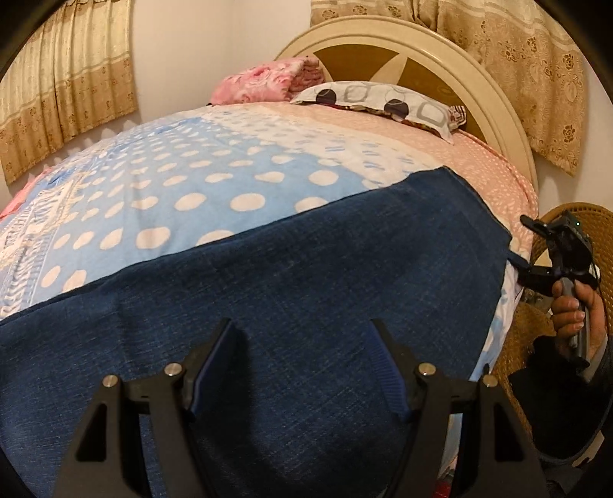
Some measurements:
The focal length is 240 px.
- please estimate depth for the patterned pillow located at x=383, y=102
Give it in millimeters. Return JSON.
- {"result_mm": 597}
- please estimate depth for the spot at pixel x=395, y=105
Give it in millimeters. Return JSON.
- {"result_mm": 576}
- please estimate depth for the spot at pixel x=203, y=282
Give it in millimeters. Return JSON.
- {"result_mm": 130}
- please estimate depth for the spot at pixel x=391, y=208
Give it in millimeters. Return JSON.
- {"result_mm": 189}
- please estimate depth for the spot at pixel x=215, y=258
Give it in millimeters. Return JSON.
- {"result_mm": 141}
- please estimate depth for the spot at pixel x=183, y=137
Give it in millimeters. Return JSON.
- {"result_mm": 435}
